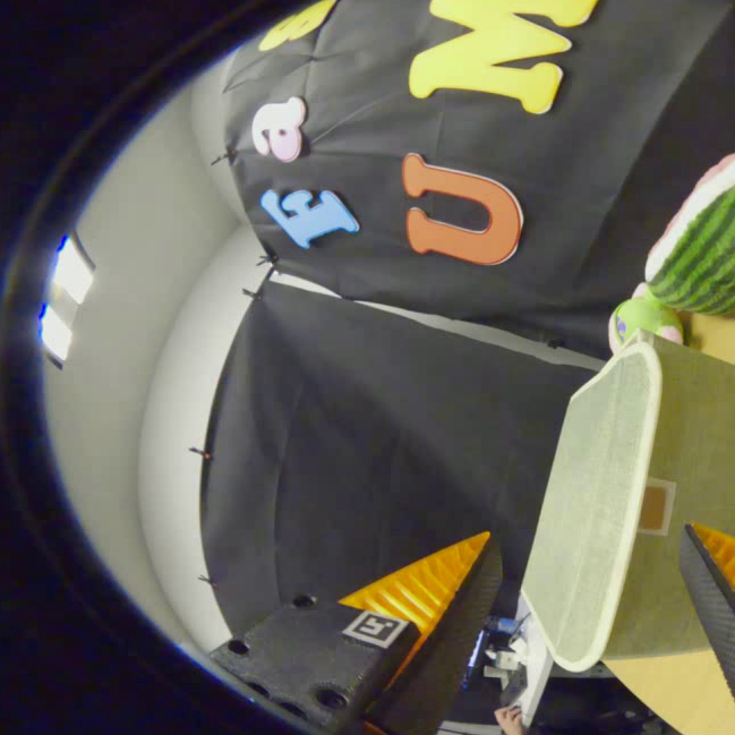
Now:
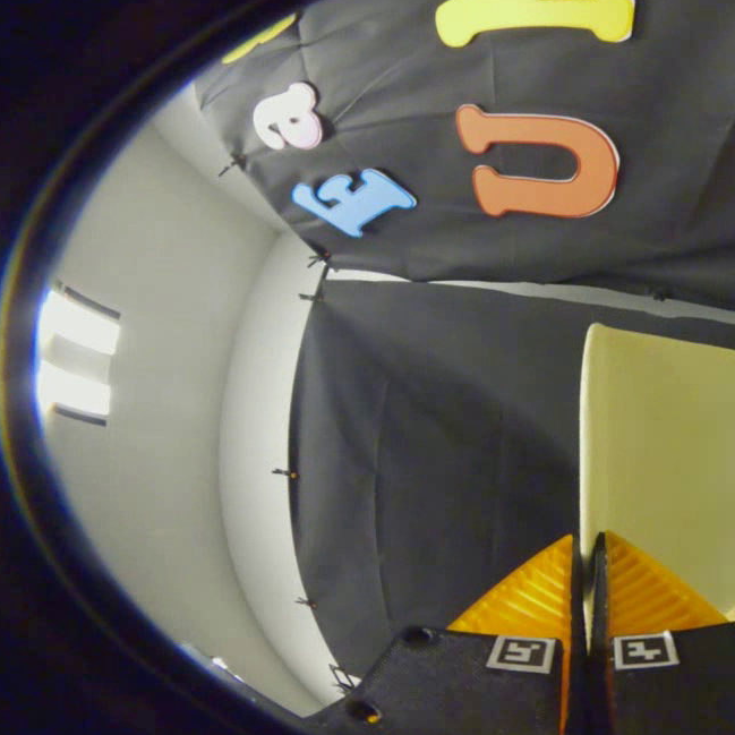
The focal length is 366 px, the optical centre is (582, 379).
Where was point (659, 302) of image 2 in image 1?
[550, 349]
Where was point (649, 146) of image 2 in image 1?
[549, 210]
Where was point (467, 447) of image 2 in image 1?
[361, 455]
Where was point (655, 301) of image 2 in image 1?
[547, 348]
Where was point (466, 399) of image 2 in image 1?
[366, 411]
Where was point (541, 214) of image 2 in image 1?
[456, 257]
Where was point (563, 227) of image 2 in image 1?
[473, 271]
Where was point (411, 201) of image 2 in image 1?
[355, 226]
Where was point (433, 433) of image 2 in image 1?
[334, 437]
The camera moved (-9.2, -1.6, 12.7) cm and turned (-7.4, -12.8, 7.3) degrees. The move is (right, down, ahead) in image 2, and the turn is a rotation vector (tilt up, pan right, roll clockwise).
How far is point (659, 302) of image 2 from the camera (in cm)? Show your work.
In image 1: (550, 349)
Lens distortion: too large to triangulate
Depth by eye ≈ 102.1 cm
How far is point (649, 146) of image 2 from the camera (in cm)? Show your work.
In image 1: (549, 210)
Lens distortion: too large to triangulate
Depth by eye ≈ 48.2 cm
